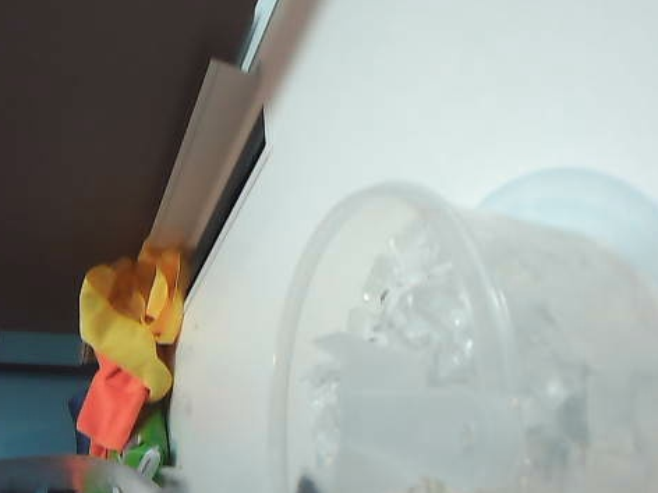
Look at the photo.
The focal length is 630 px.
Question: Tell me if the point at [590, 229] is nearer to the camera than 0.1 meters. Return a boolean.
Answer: False

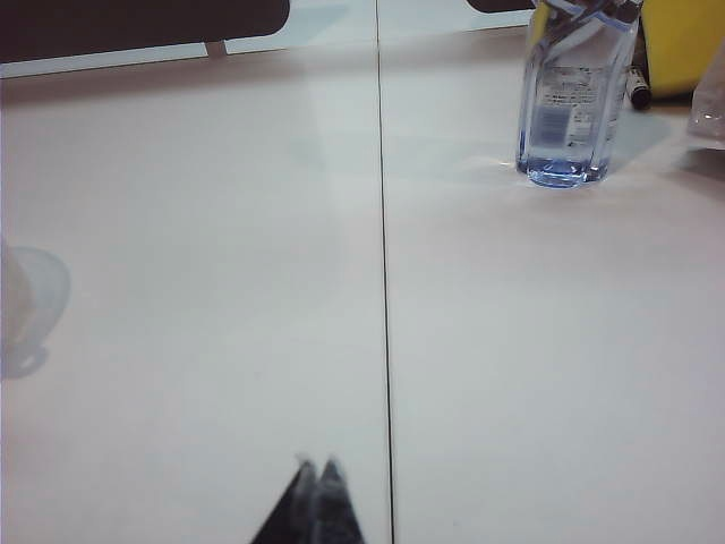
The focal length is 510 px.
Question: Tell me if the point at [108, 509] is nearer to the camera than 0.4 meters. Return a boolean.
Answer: True

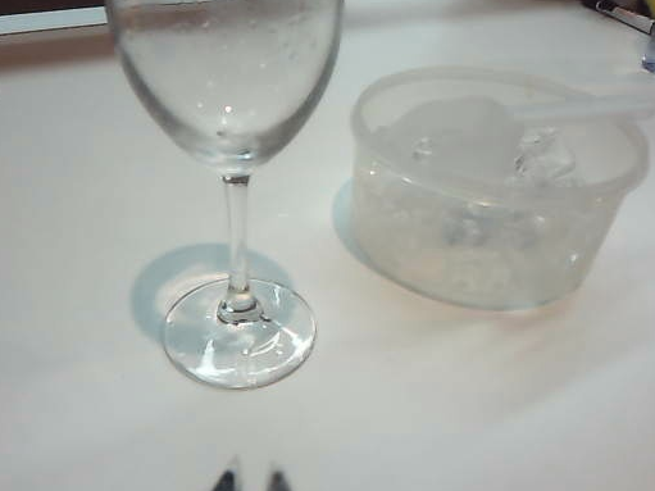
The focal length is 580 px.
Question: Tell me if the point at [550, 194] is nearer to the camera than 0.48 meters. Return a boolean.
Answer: True

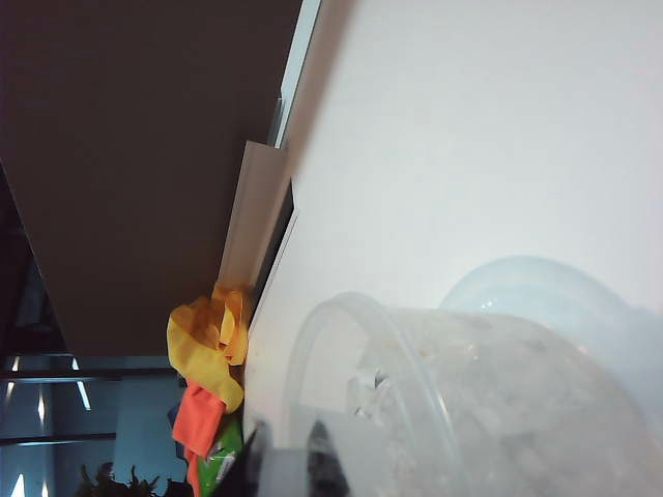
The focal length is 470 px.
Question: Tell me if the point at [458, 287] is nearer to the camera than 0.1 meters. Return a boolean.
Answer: False

